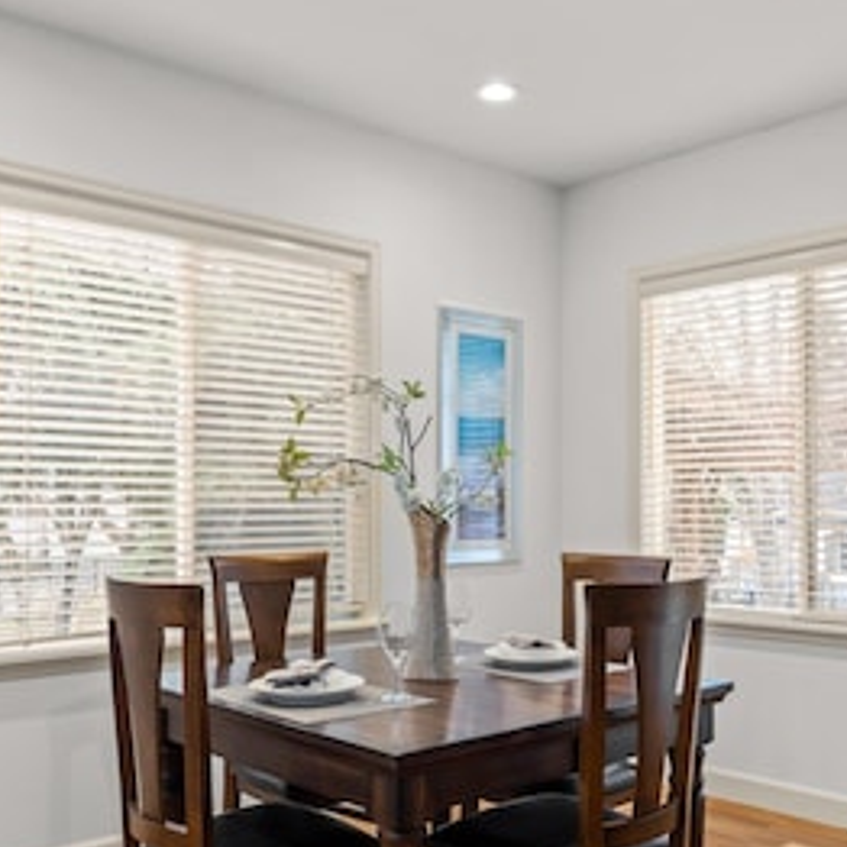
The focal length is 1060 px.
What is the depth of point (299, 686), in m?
2.520
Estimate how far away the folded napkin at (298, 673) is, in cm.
260.7
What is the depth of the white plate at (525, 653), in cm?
300.4
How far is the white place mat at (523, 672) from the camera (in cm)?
288.7
